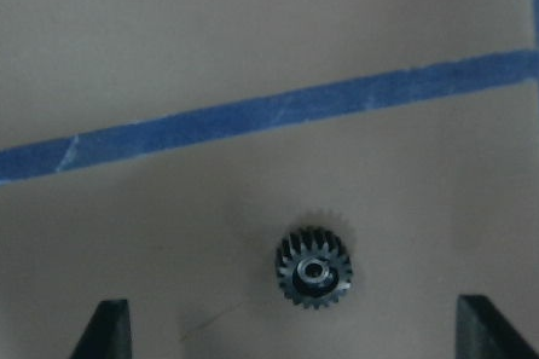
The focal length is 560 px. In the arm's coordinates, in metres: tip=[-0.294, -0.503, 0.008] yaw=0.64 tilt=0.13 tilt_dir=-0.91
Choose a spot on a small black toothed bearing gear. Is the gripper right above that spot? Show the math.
Small black toothed bearing gear: pixel (313, 268)
Going straight down, the gripper lands at: (287, 293)
Error right in the picture ≈ 0.008 m
Error up in the picture ≈ 0.008 m
Picture right, in the arm's axes = (cos(yaw), sin(yaw)) = (cos(0.64), sin(0.64)) = (0.802, 0.597)
Picture up, in the arm's axes = (-sin(yaw), cos(yaw)) = (-0.597, 0.802)
Move = error right · picture right + error up · picture up = 0.008 · (0.802, 0.597) + 0.008 · (-0.597, 0.802) = (0.002, 0.011) m
Target = tip + move = (-0.294, -0.503) + (0.002, 0.011) = (-0.292, -0.492) m
Distance to move = √(0.002² + 0.011²) = 0.011 m
Lined up (within 0.02 m)? 0.011 < 0.02, so yes
